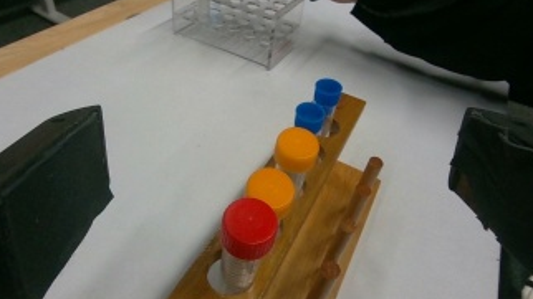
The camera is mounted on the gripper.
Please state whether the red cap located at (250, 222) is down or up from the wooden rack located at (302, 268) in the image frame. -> up
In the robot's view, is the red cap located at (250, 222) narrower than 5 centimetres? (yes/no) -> yes
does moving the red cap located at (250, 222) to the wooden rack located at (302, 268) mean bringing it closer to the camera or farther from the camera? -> farther
